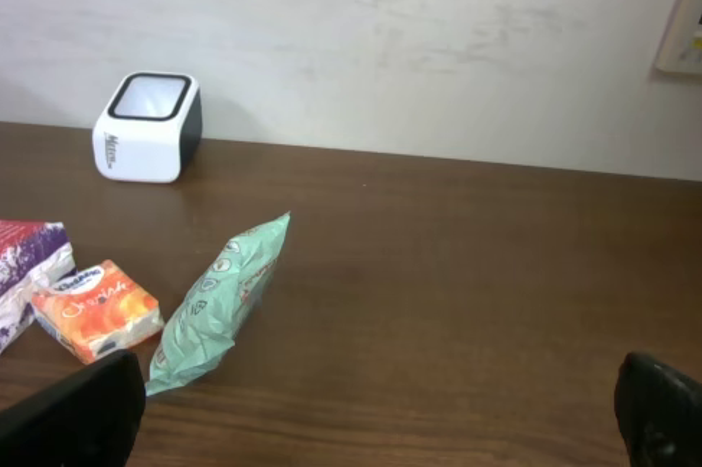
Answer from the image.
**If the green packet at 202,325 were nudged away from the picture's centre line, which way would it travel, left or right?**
left

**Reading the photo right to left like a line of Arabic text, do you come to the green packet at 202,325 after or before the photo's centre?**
after

